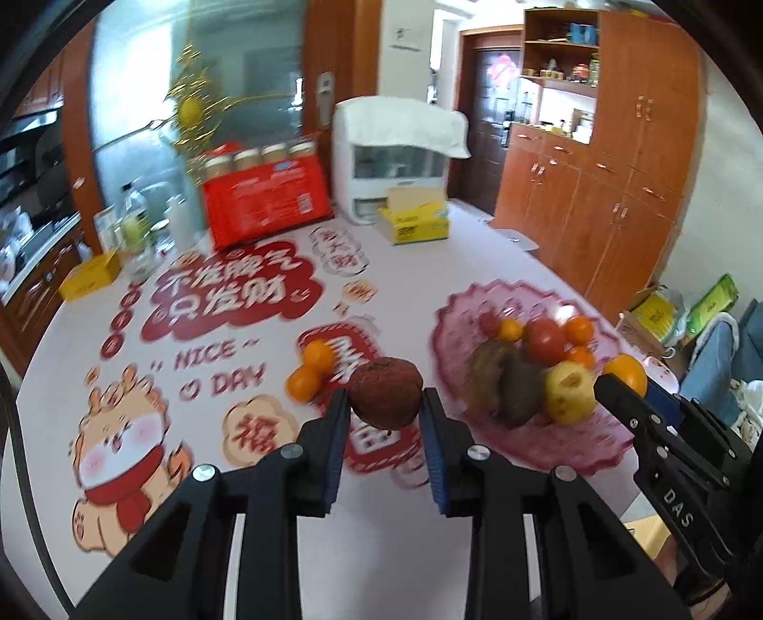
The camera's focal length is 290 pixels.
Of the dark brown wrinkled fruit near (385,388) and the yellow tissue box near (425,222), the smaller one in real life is the dark brown wrinkled fruit.
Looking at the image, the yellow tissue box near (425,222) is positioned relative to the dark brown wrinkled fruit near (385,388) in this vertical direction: up.
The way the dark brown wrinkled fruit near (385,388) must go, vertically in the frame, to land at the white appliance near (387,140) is up.
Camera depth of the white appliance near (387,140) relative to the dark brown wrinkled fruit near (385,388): farther.
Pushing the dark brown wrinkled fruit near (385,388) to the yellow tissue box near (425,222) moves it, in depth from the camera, farther
